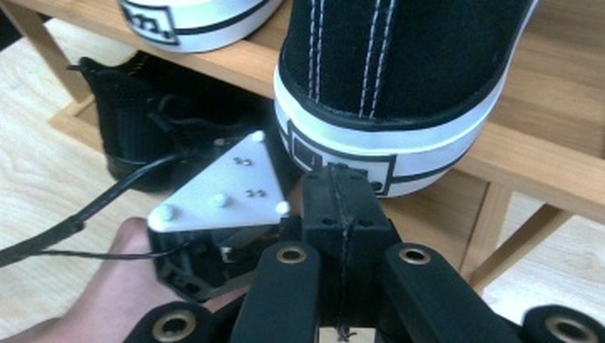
(1) From where this photo was taken, how far away is the black sneaker at (410, 74), in inches? (Use 'skip' if it's out of view.)
Solution: 4.2 in.
